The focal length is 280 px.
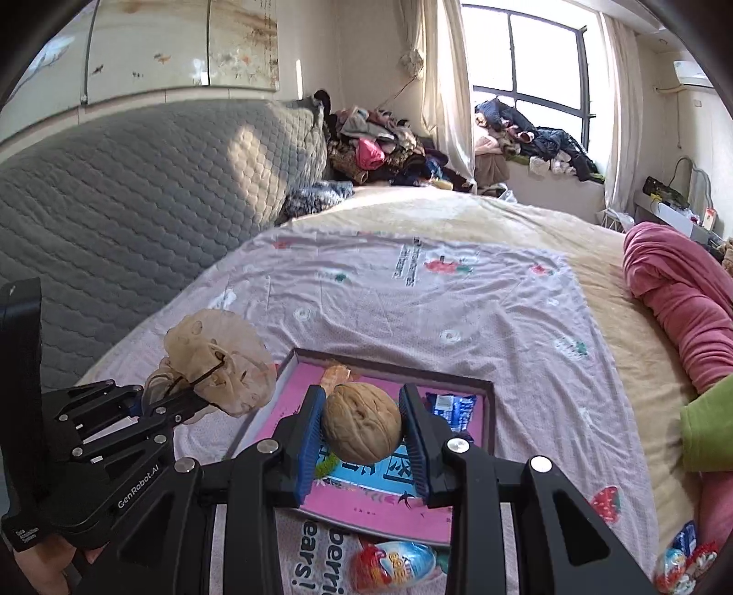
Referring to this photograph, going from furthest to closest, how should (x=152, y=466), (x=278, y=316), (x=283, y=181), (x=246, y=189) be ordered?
(x=283, y=181)
(x=246, y=189)
(x=278, y=316)
(x=152, y=466)

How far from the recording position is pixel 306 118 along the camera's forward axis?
1.237m

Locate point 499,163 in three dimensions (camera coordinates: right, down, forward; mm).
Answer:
(1193, -1383, 1984)

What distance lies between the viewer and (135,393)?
0.137 metres

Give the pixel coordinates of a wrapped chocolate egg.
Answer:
(394,565)

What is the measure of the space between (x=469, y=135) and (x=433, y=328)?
7.163 ft

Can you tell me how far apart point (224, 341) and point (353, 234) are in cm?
72.8

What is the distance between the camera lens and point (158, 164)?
0.548 meters

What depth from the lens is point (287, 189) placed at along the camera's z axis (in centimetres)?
113.2

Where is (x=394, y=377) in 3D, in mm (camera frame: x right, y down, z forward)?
(45, 83, 400)

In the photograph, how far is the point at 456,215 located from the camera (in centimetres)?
102.0

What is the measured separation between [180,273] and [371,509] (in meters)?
0.776

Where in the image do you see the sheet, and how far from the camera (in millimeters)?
(527, 330), 455 millimeters

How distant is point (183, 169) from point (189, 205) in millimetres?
123

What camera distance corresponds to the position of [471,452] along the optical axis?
0.069m

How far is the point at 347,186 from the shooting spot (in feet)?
4.314

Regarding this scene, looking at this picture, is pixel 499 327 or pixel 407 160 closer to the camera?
pixel 499 327

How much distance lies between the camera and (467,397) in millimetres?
352

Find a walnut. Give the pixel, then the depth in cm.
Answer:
(361, 424), 9.7 cm

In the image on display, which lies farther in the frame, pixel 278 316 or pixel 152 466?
pixel 278 316
